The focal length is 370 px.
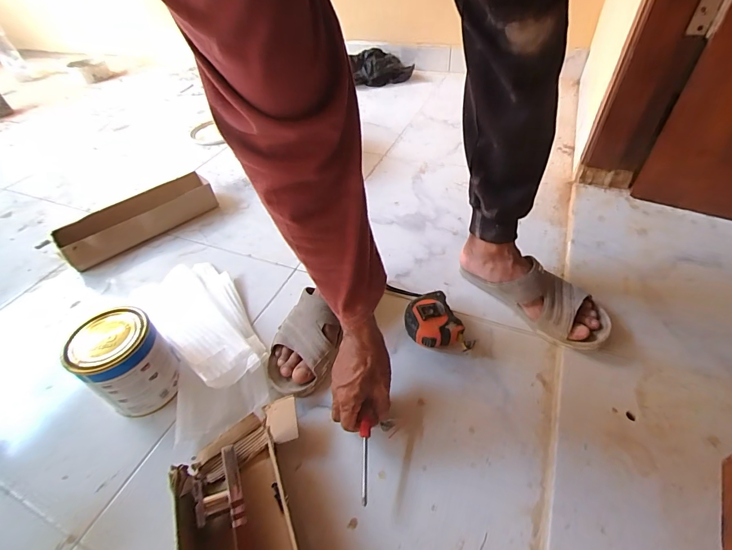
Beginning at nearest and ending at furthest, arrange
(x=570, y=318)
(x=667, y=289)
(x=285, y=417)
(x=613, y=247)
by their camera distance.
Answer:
1. (x=285, y=417)
2. (x=570, y=318)
3. (x=667, y=289)
4. (x=613, y=247)

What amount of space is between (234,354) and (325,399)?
15.3cm

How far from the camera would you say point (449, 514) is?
17.20 inches

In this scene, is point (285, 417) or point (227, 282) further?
point (227, 282)

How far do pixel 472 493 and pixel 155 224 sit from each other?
0.82 meters

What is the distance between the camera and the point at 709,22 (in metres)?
0.62

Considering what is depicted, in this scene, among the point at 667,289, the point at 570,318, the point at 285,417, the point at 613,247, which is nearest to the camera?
the point at 285,417

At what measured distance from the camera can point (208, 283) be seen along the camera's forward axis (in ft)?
2.39

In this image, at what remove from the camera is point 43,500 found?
1.571 feet

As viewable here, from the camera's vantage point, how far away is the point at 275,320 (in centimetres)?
66.9

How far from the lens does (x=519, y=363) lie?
22.40 inches

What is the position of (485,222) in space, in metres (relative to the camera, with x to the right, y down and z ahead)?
(0.197, -0.087, 0.610)

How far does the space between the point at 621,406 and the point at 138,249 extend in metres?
0.96

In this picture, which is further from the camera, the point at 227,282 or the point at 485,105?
the point at 227,282

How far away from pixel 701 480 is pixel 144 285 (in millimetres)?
933

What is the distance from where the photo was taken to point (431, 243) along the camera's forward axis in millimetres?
805

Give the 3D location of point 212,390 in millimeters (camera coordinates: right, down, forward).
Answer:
(-231, 174, 554)

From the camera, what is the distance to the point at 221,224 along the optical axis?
89.6cm

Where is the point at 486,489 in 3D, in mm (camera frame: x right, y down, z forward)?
(148, 263, 452)

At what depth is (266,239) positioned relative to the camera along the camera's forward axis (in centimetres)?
82.5

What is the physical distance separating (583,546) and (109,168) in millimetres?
1470

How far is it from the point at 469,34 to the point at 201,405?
2.061 feet

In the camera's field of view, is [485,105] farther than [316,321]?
No
